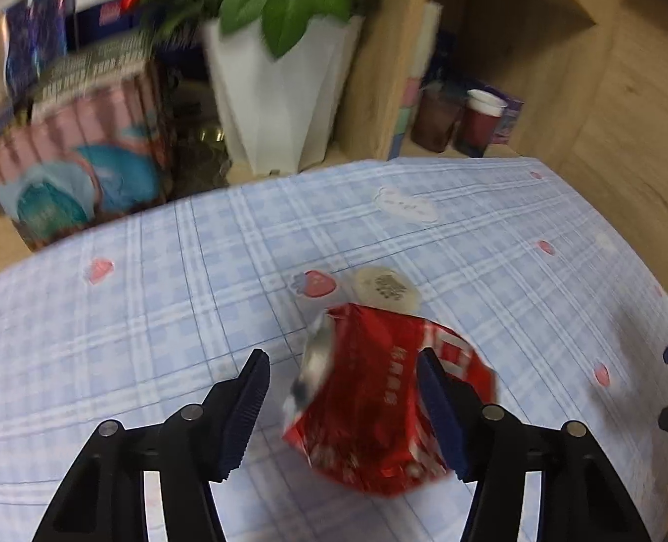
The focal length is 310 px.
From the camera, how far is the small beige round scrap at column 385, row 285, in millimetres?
Approximately 203 mm.

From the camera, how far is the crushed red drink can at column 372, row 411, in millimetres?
Approximately 119 mm.

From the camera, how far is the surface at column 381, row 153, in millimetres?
Approximately 333 mm.

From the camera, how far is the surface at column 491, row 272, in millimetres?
Approximately 247 mm.

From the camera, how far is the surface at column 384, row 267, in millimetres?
Approximately 235 mm.

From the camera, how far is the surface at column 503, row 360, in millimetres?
Approximately 189 mm.

